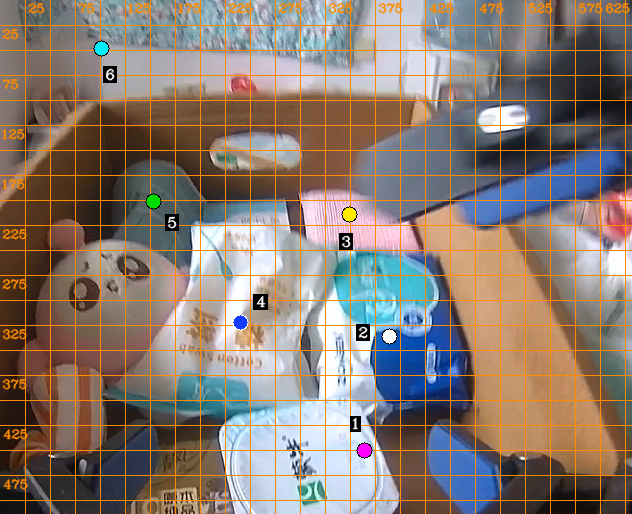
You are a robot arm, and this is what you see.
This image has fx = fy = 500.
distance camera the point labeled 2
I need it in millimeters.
about 274 mm
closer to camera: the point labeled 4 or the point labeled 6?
the point labeled 4
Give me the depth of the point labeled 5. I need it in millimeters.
about 365 mm
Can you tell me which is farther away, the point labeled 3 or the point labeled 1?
the point labeled 3
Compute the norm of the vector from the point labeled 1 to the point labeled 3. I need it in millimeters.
about 237 mm
